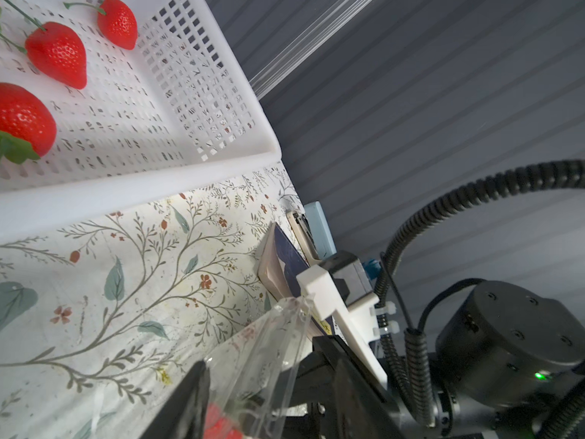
how should the end effector move to reach the strawberry @ (11, 120), relative to itself
(in meters) Use a full sentence. Your fingertips get to the strawberry @ (11, 120) if you move the hand 0.143 m left, 0.074 m up and 0.089 m forward.
